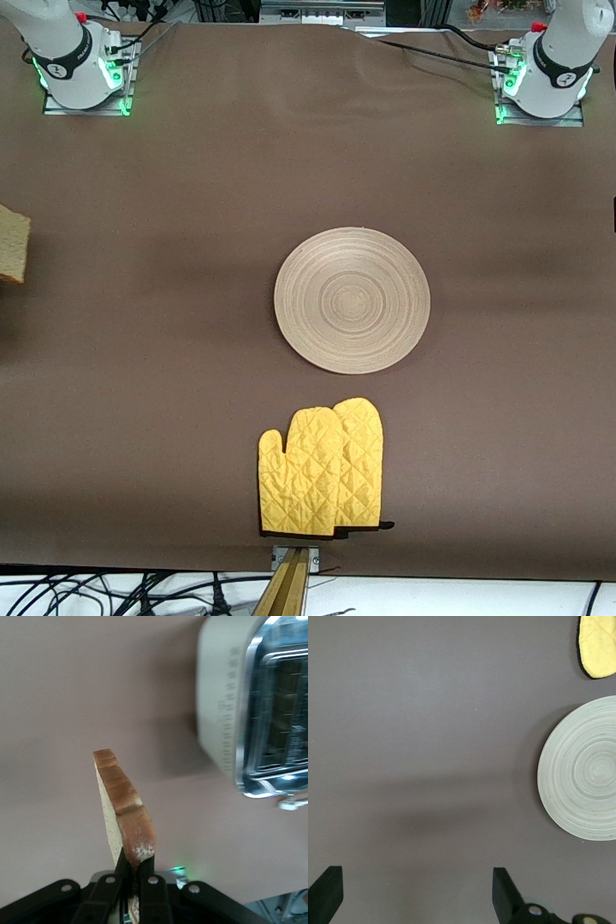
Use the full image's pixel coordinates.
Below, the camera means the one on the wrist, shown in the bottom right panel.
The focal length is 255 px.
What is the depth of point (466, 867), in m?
0.58
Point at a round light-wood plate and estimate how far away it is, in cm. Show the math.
Location: (594, 768)
Endpoints: (590, 702), (590, 839)
Apparent span = 839 - 702 = 137 px
Physical span ~ 28.8 cm
Depth = focal length * physical span / apparent span = 255 * 28.8 / 137 = 53.6 cm
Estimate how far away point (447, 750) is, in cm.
52.9
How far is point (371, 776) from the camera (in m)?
0.54
